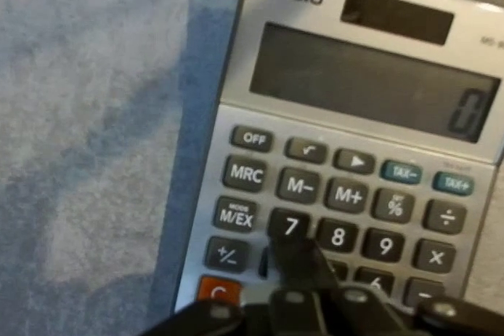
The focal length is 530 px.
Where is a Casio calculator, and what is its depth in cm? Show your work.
Location: (367, 129)
Edges: (214, 124), (494, 183)
Span in pixels = sqrt((494 - 214)^2 + (183 - 124)^2) = 286 px
Physical span ≈ 10.1 cm
Distance = focal length * physical span / span in pixels = 530 * 10.1 / 286 = 18.7 cm
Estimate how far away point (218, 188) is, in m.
0.182
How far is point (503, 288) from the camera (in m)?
0.208
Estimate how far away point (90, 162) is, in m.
0.192
